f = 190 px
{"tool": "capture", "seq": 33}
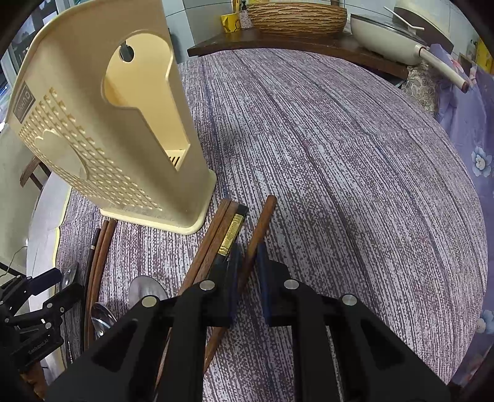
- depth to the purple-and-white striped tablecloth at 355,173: 15.1 cm
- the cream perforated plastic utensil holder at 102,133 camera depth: 5.4 cm
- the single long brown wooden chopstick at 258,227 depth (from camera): 13.4 cm
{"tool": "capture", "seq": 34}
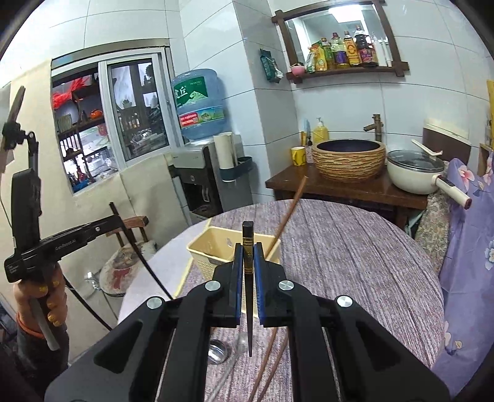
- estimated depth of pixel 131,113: 91.9 cm
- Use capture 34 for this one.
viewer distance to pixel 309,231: 51.9 cm
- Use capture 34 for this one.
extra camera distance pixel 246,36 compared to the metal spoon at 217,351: 49.2 cm
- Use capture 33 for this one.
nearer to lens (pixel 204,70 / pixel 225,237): Pixel 225,237
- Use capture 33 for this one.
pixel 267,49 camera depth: 36.6 cm
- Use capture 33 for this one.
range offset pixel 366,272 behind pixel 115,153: 4.3 cm
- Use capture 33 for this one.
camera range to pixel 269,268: 8.9 cm
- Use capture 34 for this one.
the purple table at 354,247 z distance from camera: 41.5 cm
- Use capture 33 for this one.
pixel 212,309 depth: 6.4 cm
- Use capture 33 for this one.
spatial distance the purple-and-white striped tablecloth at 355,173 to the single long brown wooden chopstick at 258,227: 10.1 cm
